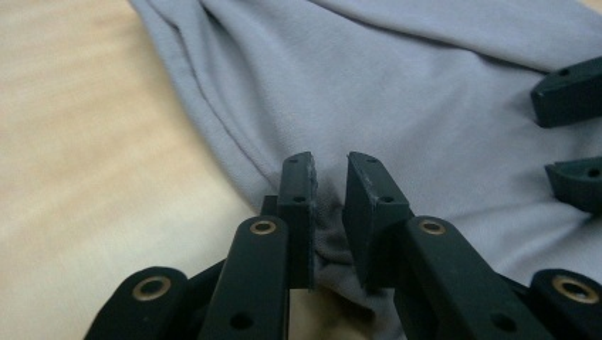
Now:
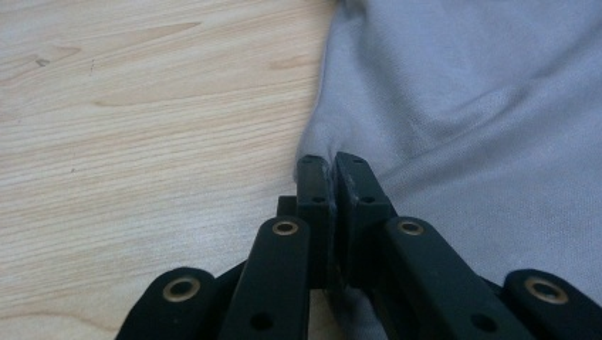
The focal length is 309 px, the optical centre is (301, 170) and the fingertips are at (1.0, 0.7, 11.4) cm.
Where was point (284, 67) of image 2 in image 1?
[108, 20]
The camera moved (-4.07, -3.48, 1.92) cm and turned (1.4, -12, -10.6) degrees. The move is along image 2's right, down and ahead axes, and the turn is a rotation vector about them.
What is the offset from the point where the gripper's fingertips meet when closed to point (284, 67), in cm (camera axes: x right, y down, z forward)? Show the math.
In image 1: (108, 20)
Lens distortion: small
Corrected for the turn = (108, 20) rotated by (-1.4, 12, 10.6) degrees = (216, 18)
Parallax in x = 216 - 284 = -68 px
Pixels from centre = 216 - 301 = -85 px
Depth = (focal length × move right - pixels from centre × move ahead) / parallax = (309 × (-4.07) - (-85) × 1.92) / (-68) = (-1257.63 - (-163.2)) / (-68) = -1094.43 / (-68) = 16.1 cm
Right of the camera = (x - centre x) × depth / focal length = (284 - 301) × 16.1 / 309 = -0.9 cm
Down from the camera = (y - centre y) × depth / focal length = (67 - 170) × 16.1 / 309 = -5.4 cm
From the fingertips = (right, down, depth) - fingertips = (-0.9, -5.4, 16.1) - (1.0, 0.7, 11.4) = (-1.9, -6.1, 4.7) cm
Between the fingers? no
